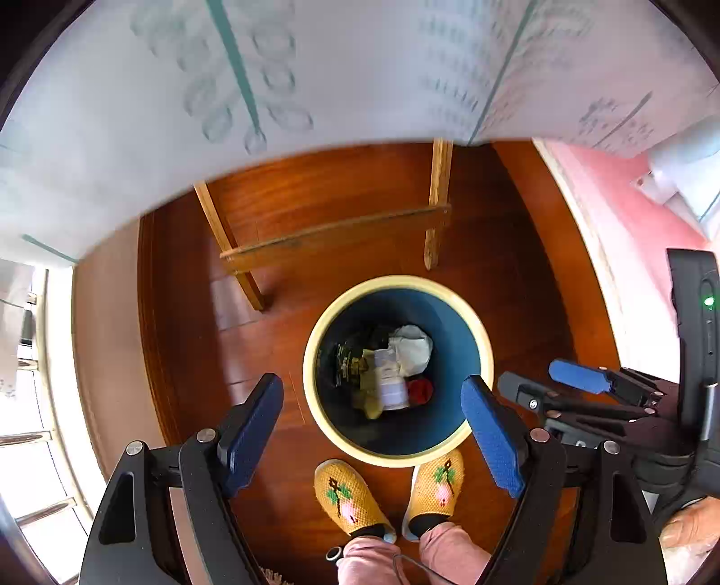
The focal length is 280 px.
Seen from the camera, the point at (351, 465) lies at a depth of 517 mm.
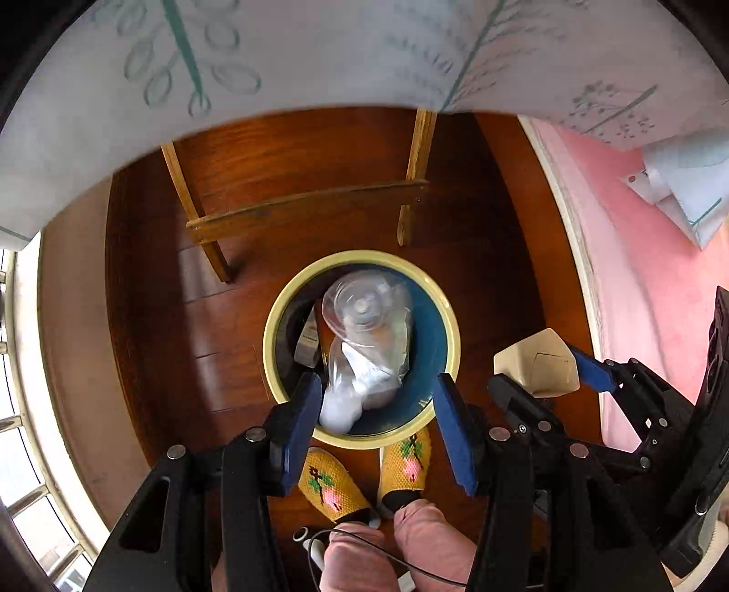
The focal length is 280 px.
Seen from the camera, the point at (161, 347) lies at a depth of 473 mm.
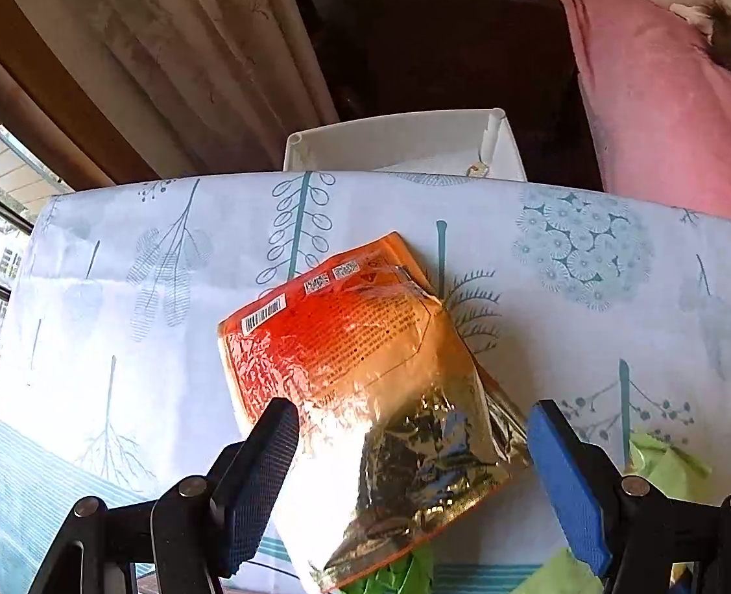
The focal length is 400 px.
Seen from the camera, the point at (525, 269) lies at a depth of 200 mm.
